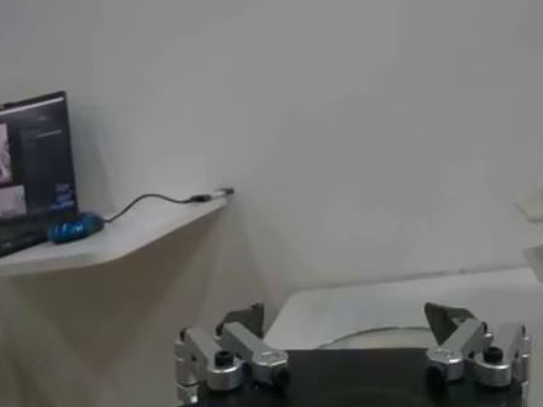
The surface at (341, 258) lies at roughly 0.763 m from the camera.
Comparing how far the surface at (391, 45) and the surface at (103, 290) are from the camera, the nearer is the surface at (391, 45).
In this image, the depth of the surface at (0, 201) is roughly 0.902 m.
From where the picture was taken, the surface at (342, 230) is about 0.752 m away.
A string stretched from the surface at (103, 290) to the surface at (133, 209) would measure 0.251 m.
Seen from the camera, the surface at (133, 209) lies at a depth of 0.811 m.
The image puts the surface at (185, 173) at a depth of 0.832 m.
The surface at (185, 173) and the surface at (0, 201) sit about 0.393 m from each other.
